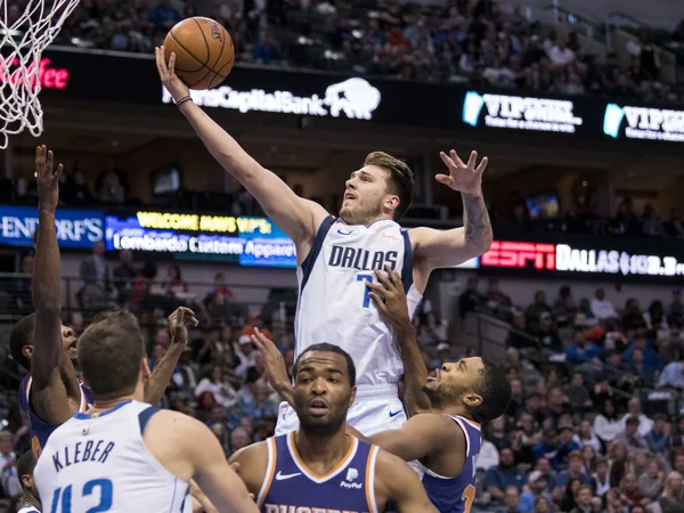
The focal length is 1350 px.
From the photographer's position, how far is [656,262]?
2710 centimetres

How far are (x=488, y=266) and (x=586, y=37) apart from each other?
21.0 ft

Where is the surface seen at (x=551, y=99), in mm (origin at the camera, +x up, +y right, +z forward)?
(2956, 3943, 25655)

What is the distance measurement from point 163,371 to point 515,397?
1318 centimetres

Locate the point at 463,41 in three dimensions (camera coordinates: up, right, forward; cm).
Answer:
(414, 234, 2617)

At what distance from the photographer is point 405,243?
20.0 ft

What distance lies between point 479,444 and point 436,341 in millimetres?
15228

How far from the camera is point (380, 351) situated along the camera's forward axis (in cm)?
593

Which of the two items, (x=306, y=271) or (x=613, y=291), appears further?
(x=613, y=291)

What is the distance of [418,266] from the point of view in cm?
624

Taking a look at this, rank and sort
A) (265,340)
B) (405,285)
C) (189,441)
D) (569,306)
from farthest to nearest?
(569,306) > (405,285) > (265,340) > (189,441)

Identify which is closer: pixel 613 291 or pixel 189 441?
pixel 189 441

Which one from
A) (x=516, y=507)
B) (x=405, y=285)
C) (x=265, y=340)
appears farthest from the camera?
(x=516, y=507)

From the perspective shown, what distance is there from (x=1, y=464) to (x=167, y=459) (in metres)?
9.95

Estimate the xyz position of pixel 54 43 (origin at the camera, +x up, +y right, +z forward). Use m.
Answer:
(3.38, -4.58, 21.41)

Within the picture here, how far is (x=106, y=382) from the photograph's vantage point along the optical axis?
4464mm

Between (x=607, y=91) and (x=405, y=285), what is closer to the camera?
(x=405, y=285)

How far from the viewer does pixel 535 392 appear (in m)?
19.2

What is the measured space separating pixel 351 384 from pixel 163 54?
202cm

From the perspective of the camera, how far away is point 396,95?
24319 mm

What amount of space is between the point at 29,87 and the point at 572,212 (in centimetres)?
2063

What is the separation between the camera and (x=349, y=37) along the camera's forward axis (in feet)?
81.1

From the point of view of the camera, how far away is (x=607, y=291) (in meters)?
27.1
